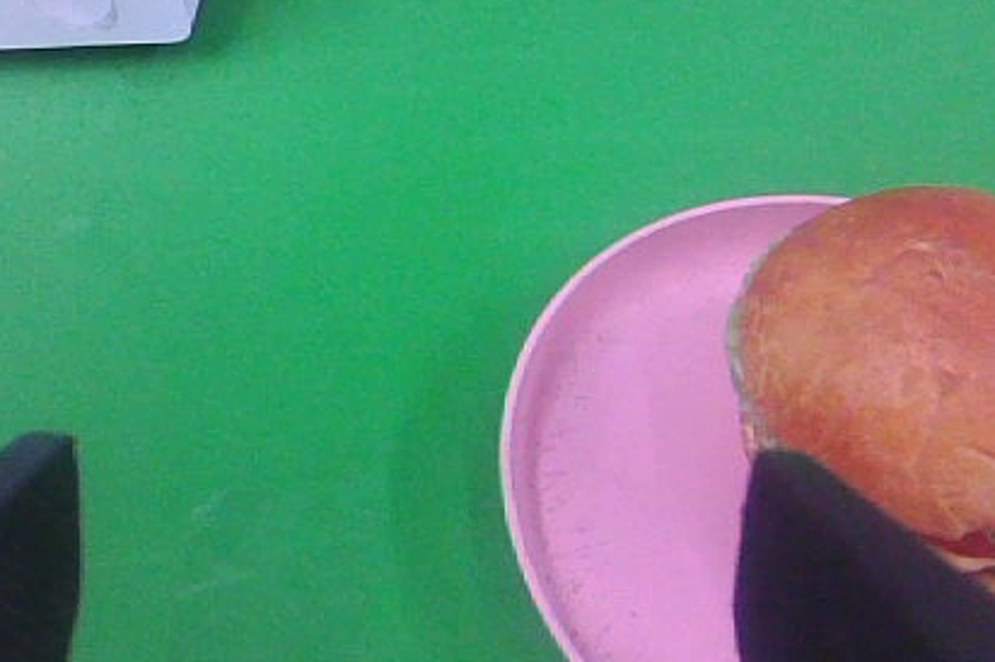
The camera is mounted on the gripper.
From the end effector fingertips to the burger seen at (940, 366) it is 21.3 cm.
